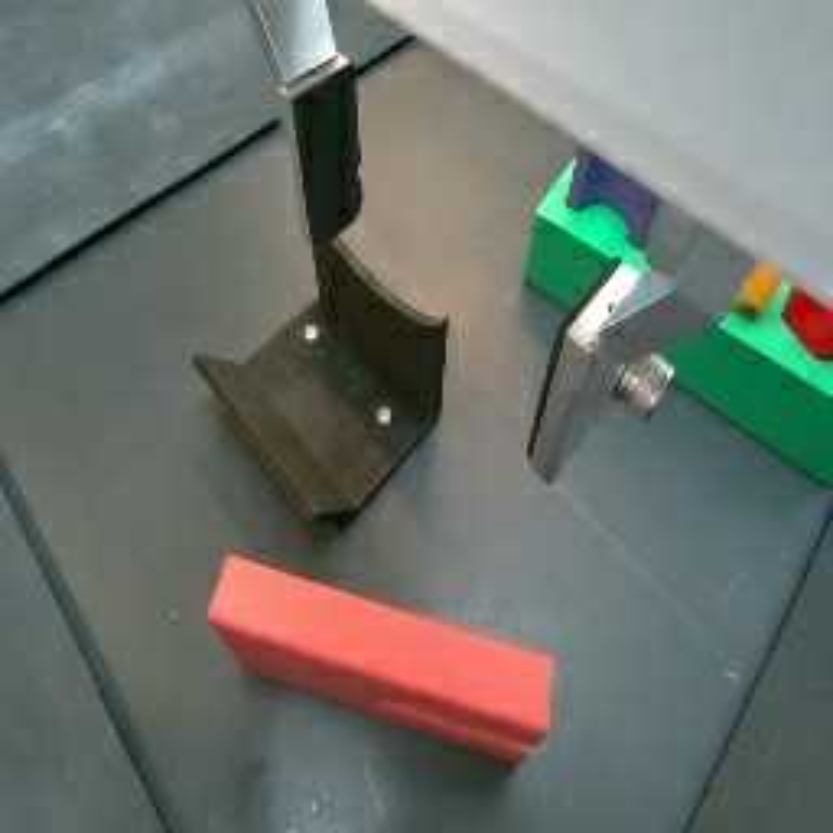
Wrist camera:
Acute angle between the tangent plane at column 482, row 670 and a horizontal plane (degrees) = 1
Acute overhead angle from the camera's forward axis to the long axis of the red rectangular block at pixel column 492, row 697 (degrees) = 79
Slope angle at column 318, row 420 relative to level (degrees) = 0
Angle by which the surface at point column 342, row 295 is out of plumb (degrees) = 0
